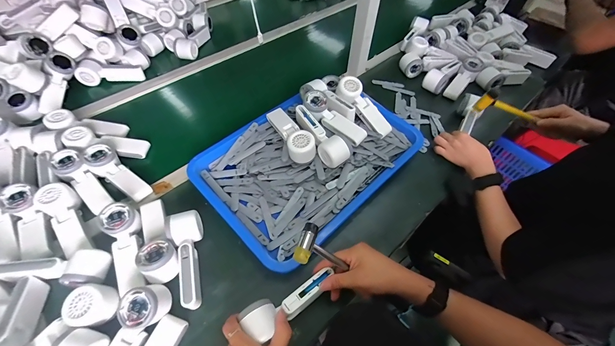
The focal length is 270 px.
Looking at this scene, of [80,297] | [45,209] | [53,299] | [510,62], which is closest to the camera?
[80,297]

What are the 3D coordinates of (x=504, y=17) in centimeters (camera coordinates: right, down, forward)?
(74.2, -58.7, 102.5)

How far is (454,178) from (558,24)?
0.907 m

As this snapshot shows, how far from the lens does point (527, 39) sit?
3.139 feet

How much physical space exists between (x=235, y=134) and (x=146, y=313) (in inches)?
15.17

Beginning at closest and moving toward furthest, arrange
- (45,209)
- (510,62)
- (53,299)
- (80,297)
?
(80,297)
(53,299)
(45,209)
(510,62)

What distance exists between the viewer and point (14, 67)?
2.120 ft

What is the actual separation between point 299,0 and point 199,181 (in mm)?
1027

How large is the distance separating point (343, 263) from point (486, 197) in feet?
1.112

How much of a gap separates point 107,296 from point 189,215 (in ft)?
0.554

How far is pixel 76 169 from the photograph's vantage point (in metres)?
0.574

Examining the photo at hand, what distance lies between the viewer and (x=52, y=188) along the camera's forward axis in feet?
1.727

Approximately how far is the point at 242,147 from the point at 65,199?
0.352m

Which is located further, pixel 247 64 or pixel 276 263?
pixel 247 64

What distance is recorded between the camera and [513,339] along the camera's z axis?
359mm

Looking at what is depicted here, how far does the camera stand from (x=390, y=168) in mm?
585

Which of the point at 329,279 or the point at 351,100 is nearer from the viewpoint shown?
the point at 329,279

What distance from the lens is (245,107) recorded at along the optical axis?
3.309ft

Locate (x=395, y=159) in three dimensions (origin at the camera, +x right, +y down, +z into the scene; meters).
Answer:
(0.205, -0.031, 0.631)

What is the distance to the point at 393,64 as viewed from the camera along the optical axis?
2.917 feet

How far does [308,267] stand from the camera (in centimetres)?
49.2

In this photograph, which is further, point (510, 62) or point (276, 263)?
point (510, 62)

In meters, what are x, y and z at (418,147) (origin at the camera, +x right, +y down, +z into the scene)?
(0.267, -0.061, 0.654)
